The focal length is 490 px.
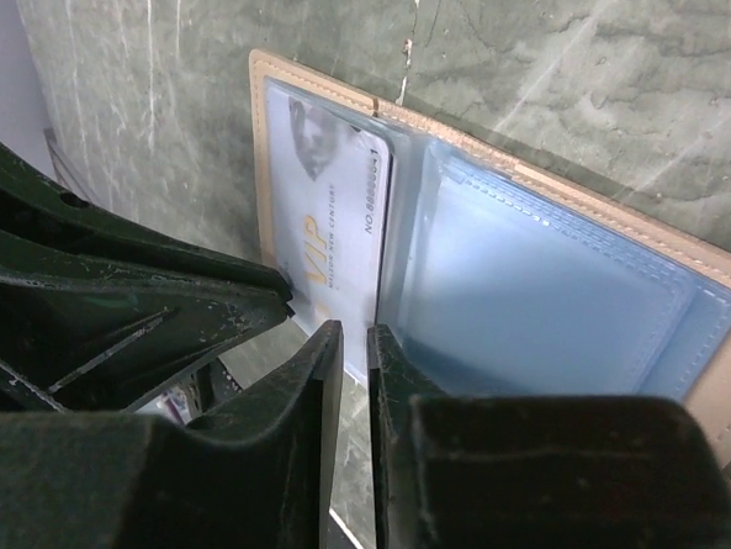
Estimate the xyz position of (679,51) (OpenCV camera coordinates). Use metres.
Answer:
(0.050, -0.035, 0.075)

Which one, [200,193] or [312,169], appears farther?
[200,193]

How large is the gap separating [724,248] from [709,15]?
36 millimetres

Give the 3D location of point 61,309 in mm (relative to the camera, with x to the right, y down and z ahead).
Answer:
(-97, 11, 156)

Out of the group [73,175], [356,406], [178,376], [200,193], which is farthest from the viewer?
[73,175]

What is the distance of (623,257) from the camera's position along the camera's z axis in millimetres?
91

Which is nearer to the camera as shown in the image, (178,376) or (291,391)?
(291,391)

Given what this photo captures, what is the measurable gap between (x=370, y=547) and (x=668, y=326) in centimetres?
19.7

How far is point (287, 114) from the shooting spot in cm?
15.8

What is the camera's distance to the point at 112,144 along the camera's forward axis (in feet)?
1.160

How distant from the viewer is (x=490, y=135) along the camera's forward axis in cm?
10.7

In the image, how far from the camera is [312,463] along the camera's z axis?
0.091 m

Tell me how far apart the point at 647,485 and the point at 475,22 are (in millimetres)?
97

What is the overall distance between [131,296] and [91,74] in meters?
0.257

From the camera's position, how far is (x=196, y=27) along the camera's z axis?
0.642 ft

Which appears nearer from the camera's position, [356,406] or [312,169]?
[312,169]

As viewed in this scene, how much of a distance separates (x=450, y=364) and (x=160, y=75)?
0.206 meters

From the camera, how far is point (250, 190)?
0.675 feet

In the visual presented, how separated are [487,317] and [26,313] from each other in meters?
0.143

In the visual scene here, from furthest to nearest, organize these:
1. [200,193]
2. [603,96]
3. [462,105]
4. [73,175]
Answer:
[73,175]
[200,193]
[462,105]
[603,96]

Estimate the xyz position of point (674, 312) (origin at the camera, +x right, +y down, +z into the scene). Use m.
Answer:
(0.057, 0.007, 0.087)

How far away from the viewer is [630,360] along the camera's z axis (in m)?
0.095

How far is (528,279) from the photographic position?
108mm
